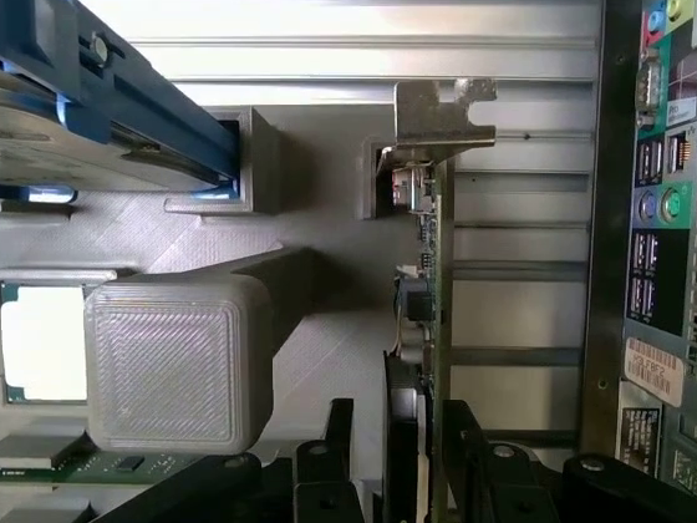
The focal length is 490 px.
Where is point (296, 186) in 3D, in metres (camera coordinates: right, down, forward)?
(-0.022, -0.033, 0.216)

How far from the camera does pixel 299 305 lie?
186 millimetres

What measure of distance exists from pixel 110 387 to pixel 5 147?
7.8 centimetres

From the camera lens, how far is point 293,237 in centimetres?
21.8

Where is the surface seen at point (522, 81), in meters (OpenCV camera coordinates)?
(0.076, -0.079, 0.214)

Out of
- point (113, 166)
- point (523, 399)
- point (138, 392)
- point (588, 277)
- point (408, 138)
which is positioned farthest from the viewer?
point (523, 399)

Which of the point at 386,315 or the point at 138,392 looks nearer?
the point at 138,392

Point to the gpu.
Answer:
[417,333]

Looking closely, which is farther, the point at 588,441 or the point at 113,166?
the point at 588,441

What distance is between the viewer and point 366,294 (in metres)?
0.218

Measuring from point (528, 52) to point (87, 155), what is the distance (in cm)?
18.1

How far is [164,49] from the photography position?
22.1 centimetres

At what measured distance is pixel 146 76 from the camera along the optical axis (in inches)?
4.33

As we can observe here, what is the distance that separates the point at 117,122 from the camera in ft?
0.329

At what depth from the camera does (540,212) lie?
218mm

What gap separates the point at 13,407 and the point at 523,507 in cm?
22.3

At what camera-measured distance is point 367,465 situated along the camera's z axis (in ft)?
0.730

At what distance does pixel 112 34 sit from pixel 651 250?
18.7 centimetres
